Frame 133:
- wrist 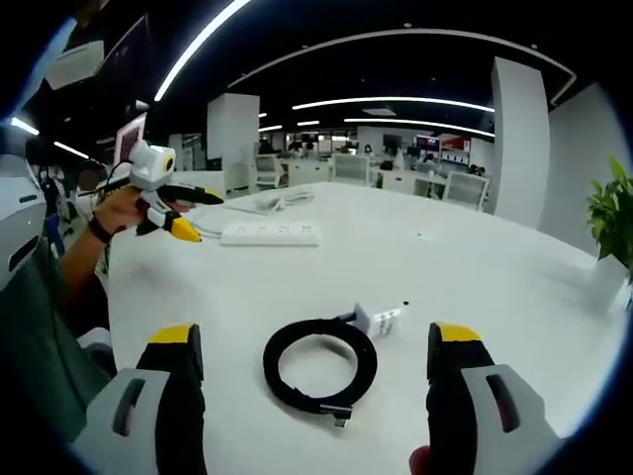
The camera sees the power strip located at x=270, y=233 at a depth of 16 in.
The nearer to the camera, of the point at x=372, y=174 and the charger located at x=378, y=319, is the charger located at x=378, y=319.
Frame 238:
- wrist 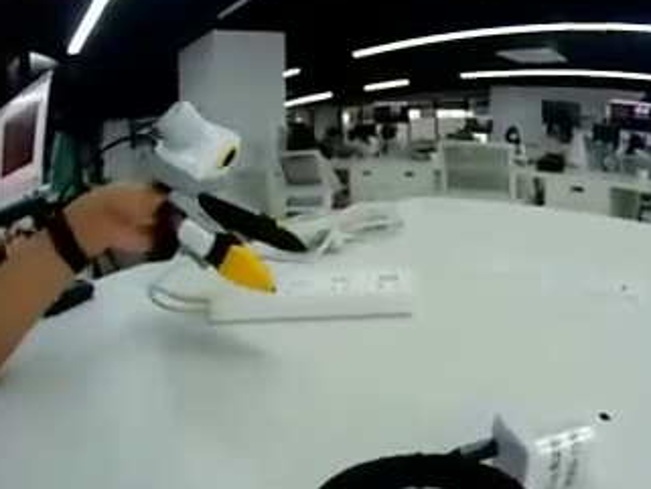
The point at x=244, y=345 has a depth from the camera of 15 in.
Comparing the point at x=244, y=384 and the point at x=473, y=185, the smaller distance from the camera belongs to the point at x=244, y=384.
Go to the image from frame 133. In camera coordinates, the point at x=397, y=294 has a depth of 11 in.
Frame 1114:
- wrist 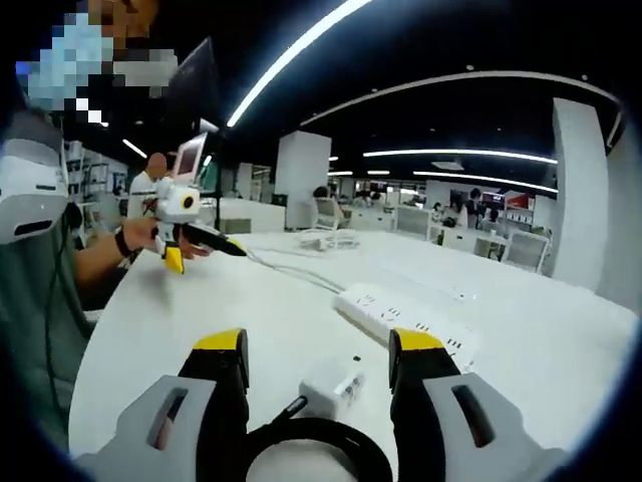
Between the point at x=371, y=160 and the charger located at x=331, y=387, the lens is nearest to the charger located at x=331, y=387.
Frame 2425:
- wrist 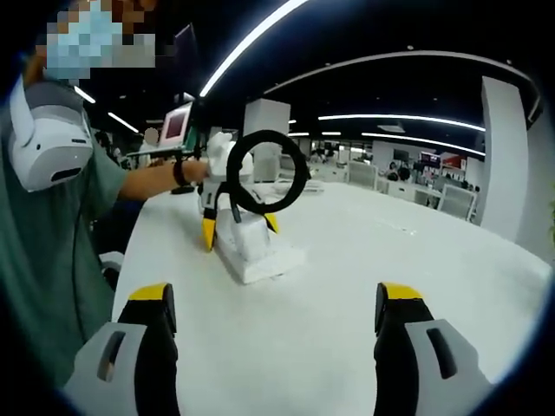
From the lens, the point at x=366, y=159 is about 187 in away.
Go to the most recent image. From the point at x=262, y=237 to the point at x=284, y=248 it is 3 in.
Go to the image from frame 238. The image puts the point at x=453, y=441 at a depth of 8 in.
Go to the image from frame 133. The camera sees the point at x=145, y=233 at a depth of 18 in.
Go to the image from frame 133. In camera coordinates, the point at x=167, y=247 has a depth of 15 in.
